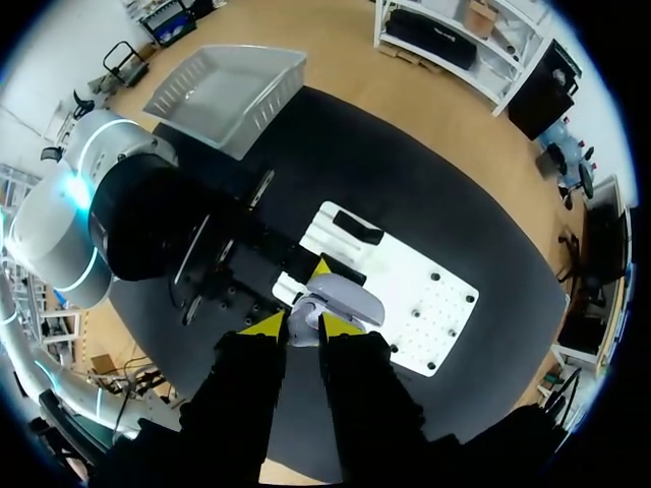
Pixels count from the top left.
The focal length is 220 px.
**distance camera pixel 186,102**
~0.397 m

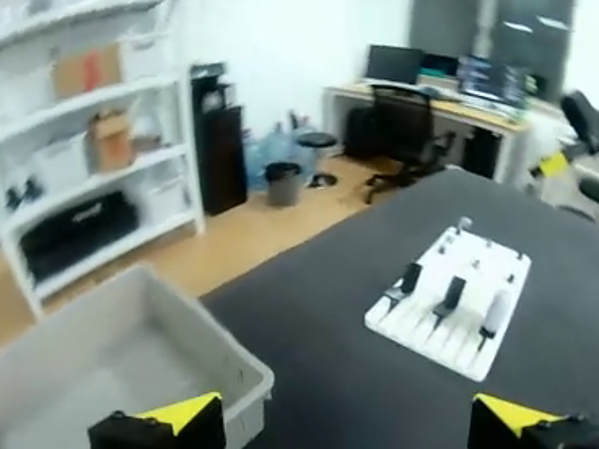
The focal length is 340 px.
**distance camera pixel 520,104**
~2.069 m

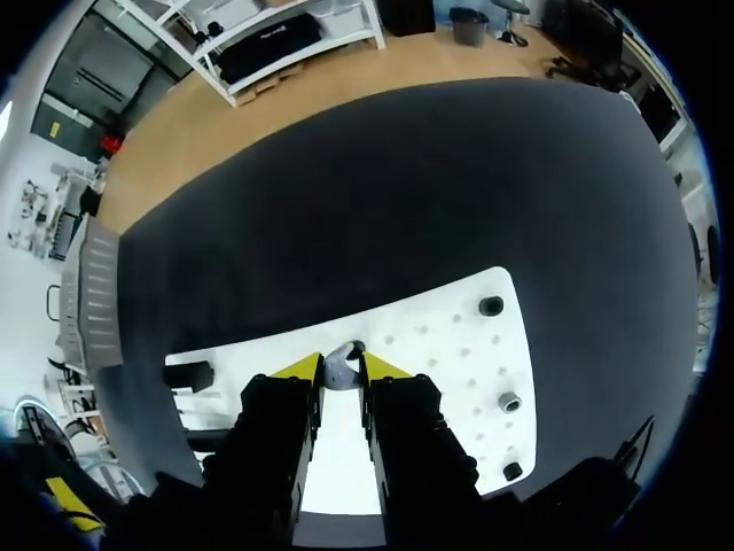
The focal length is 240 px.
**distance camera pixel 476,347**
~0.119 m

